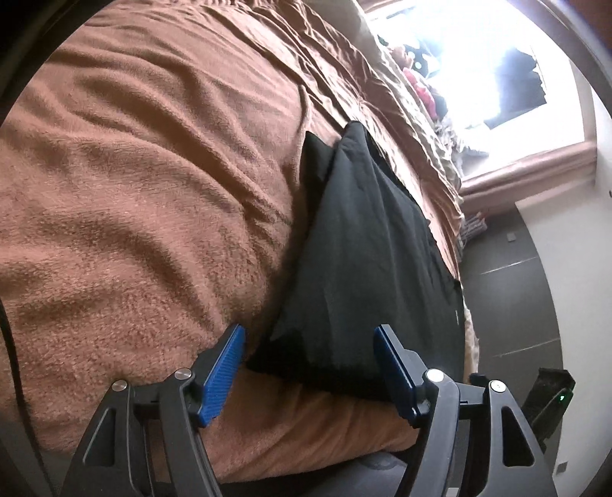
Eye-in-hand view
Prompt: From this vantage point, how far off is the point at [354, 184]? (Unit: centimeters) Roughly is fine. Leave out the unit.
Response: 19

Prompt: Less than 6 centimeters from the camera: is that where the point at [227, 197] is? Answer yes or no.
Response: no

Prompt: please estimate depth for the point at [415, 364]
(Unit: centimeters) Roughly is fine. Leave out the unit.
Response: 8

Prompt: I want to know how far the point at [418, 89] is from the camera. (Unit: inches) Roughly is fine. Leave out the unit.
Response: 47

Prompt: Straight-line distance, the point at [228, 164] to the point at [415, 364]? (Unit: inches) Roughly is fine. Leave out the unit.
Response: 6

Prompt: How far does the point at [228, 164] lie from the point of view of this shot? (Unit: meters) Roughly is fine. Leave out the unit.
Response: 0.13

